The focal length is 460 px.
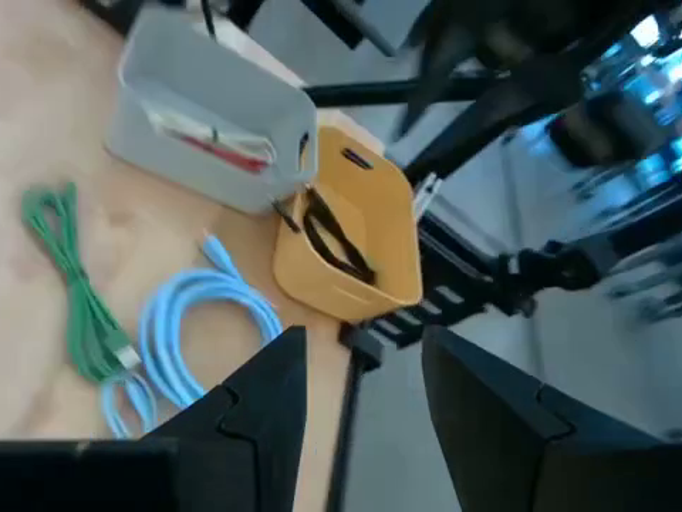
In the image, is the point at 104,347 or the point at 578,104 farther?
the point at 104,347

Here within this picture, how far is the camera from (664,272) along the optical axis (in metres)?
3.746

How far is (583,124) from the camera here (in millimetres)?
269

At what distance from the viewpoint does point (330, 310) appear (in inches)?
18.42

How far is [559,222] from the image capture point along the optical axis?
12.683 feet

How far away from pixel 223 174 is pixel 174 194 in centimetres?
5.3

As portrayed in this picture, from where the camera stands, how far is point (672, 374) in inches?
144.27

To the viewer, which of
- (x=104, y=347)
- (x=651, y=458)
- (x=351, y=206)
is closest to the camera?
(x=651, y=458)

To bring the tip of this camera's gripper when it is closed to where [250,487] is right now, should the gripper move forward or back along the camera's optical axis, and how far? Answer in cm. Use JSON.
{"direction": "back", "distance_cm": 5.4}

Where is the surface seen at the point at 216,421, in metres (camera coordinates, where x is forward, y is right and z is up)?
(0.062, -0.017, -0.023)

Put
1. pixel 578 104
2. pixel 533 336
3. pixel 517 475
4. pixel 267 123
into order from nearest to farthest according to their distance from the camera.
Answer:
pixel 517 475, pixel 578 104, pixel 267 123, pixel 533 336

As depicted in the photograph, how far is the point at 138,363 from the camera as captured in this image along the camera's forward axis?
329 mm

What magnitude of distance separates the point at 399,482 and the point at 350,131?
1038 mm

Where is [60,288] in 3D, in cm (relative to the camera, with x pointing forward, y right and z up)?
(32.4, -20.5, -2.3)

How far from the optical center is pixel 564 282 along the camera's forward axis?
64.2cm

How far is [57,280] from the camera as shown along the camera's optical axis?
32.5cm

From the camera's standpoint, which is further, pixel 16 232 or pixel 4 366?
pixel 16 232

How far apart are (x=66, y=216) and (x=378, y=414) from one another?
1.199 meters

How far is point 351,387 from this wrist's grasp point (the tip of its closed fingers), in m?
0.363

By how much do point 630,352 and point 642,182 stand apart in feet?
4.964

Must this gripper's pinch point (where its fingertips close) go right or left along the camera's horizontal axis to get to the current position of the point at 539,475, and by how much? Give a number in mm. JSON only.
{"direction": "right", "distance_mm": 21}

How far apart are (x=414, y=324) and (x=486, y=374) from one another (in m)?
0.694

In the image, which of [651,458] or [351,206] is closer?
[651,458]

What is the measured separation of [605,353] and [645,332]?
3.438ft

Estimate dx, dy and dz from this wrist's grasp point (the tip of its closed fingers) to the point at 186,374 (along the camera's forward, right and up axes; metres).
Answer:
(0.216, -0.117, -0.065)

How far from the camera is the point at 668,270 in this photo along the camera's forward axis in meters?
3.736

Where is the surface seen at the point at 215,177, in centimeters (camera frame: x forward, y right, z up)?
(43.1, -11.9, 7.5)
